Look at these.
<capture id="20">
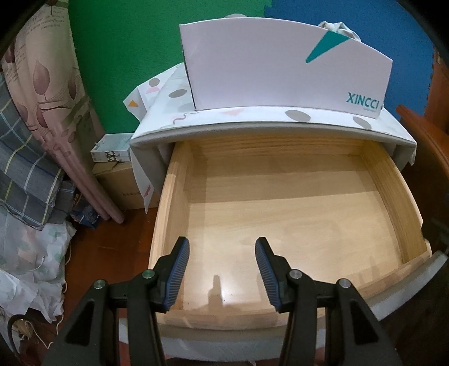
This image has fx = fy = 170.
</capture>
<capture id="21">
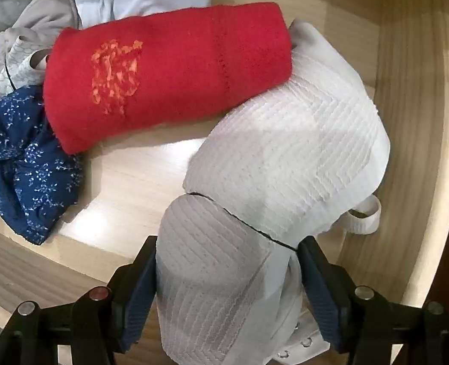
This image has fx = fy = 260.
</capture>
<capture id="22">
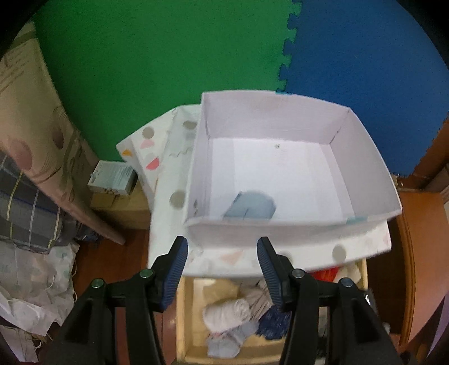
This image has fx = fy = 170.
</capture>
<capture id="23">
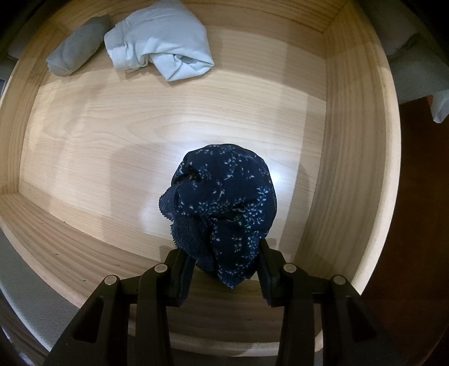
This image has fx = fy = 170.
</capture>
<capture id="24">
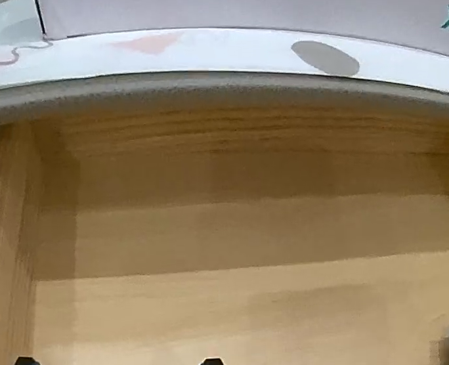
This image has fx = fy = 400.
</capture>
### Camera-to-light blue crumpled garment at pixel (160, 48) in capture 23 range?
0.080m or so.

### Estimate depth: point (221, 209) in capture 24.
Point (221, 209) in capture 24 sits about 0.263m away.

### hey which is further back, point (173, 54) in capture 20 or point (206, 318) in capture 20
Looks like point (173, 54) in capture 20.

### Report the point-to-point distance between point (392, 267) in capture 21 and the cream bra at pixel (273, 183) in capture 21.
I get 0.074m.

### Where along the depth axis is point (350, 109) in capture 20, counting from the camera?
Maybe 0.162m.

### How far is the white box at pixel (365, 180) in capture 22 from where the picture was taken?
0.235m or so.

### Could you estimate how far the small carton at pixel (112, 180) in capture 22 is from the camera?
0.532m or so.

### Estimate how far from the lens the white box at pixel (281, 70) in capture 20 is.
About 0.140m from the camera.

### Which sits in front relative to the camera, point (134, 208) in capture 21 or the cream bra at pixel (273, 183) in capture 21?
The cream bra at pixel (273, 183) in capture 21, it seems.

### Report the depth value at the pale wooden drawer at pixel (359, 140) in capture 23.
About 0.077m.

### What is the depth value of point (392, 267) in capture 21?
Estimated at 0.101m.

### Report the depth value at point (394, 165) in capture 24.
Depth: 0.321m.

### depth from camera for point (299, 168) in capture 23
I'd say 0.117m.

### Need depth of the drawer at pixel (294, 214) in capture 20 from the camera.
Maybe 0.234m.

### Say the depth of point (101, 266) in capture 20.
About 0.505m.

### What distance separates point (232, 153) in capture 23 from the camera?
Approximately 0.075m.

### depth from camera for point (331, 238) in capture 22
Its depth is about 0.219m.

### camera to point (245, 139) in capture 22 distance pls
Looks like 0.332m.

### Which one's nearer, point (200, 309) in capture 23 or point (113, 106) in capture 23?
I'd say point (200, 309) in capture 23.

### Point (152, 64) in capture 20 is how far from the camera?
Estimated at 0.374m.

